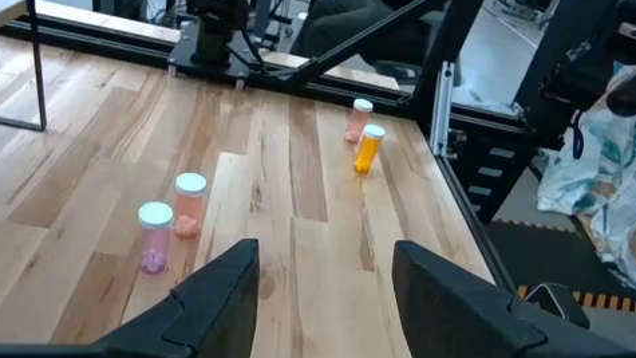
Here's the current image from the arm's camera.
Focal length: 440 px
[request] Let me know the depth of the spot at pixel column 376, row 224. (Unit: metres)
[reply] 0.504 m
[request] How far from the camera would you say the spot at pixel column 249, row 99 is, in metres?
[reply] 0.676 m
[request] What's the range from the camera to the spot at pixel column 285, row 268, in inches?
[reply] 16.2 in
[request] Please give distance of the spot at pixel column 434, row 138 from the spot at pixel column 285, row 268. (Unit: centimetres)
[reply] 39.0 cm
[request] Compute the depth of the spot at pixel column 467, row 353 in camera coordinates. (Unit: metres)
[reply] 0.073 m
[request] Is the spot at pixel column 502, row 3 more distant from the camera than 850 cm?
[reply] nope
